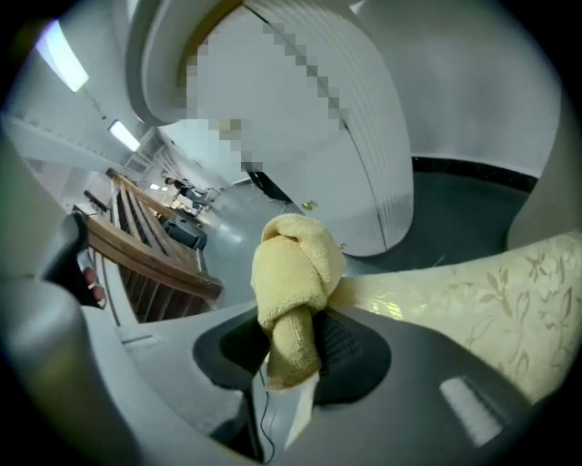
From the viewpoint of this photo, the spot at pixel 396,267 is 419 millimeters away.
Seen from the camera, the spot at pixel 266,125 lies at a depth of 167 millimeters.
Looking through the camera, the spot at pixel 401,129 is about 178 millimeters away.
